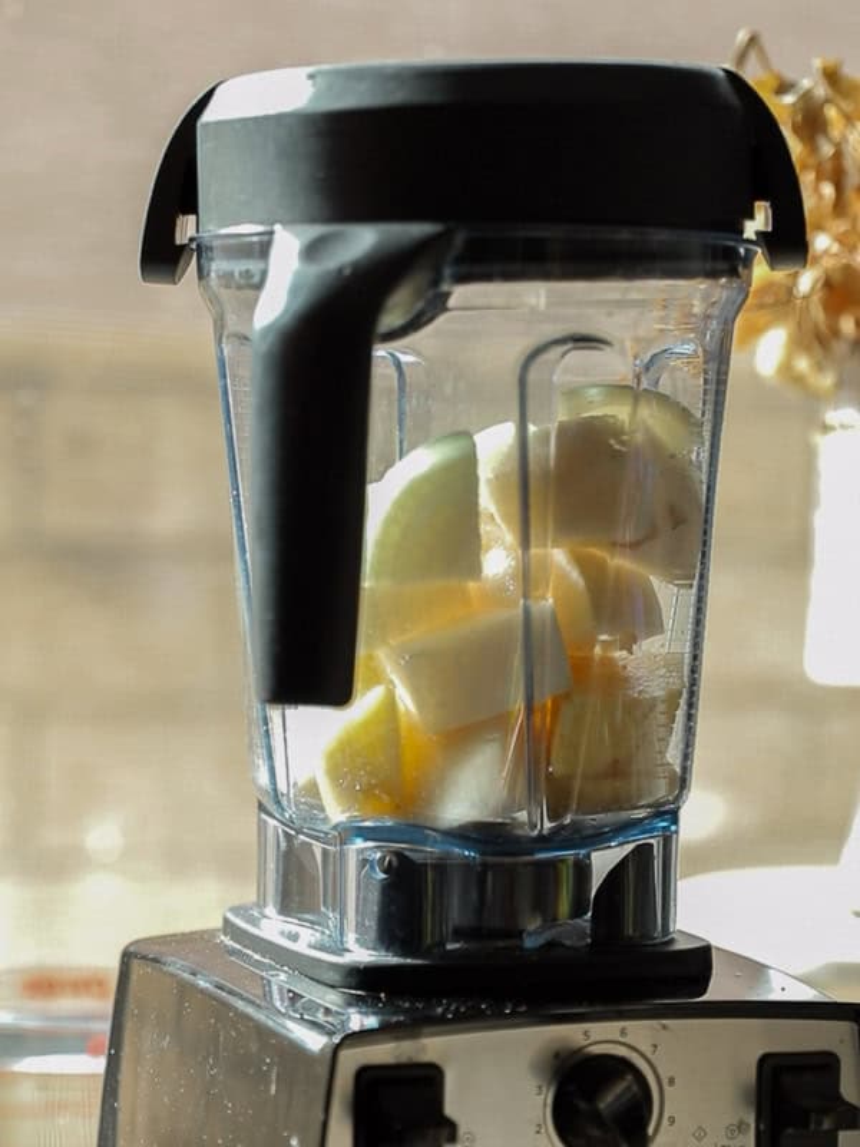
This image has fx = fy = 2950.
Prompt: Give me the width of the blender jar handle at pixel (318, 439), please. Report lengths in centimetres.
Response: ~3 centimetres

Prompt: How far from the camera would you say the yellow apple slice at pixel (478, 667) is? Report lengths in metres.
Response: ~0.93 metres

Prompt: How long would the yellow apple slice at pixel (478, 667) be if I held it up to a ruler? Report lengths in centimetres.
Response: ~5 centimetres

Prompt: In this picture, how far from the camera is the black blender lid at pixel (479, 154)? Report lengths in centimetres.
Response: ~87 centimetres

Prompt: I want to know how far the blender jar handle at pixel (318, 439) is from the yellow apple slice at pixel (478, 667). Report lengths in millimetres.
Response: ~114 millimetres

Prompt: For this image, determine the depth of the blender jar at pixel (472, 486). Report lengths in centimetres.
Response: ~93 centimetres

